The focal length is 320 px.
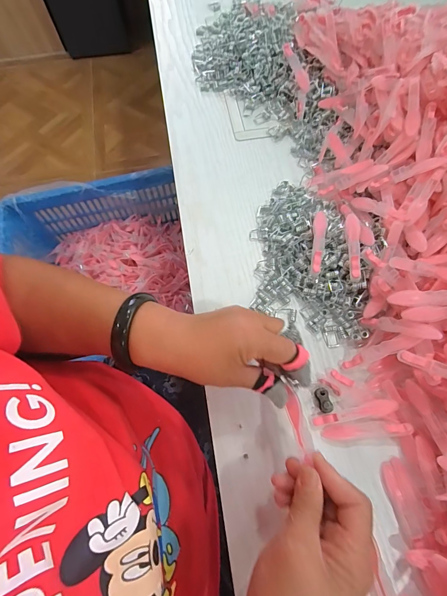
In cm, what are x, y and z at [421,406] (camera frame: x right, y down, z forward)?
(18.1, 9.9, 28.9)

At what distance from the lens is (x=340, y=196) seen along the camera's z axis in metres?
0.40

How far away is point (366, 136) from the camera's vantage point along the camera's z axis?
392 millimetres

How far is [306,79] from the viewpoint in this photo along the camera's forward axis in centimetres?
44.7

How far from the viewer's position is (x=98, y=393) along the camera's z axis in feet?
1.01

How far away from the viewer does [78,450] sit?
22.1 centimetres

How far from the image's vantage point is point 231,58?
50.2 cm

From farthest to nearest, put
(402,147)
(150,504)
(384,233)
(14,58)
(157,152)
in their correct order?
1. (14,58)
2. (157,152)
3. (402,147)
4. (384,233)
5. (150,504)

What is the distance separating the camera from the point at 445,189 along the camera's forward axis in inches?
13.42

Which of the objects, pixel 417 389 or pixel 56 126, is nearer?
pixel 417 389

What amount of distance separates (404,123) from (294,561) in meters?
0.43

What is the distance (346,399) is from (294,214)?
0.21m

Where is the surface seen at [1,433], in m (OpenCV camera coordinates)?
(-0.129, 0.078, 0.184)

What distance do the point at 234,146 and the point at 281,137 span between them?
0.231ft

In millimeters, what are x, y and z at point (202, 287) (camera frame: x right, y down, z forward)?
(-24, -12, 364)

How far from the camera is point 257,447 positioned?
11.84 inches

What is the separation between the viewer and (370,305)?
32.9cm

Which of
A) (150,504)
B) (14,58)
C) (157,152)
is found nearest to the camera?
(150,504)

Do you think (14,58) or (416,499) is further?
(14,58)

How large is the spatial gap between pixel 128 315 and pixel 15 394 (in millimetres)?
104

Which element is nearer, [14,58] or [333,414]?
[333,414]

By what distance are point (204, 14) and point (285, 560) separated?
0.78 meters

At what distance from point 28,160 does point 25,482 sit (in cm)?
171.8
